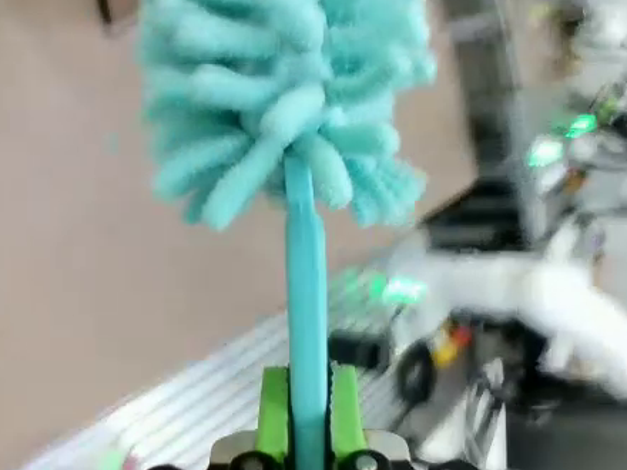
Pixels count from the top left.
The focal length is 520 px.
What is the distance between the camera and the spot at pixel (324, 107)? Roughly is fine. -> 14 cm
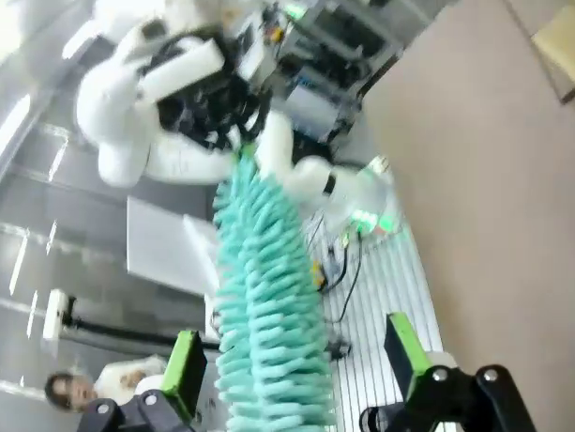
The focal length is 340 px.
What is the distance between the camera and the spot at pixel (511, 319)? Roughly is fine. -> 41 cm
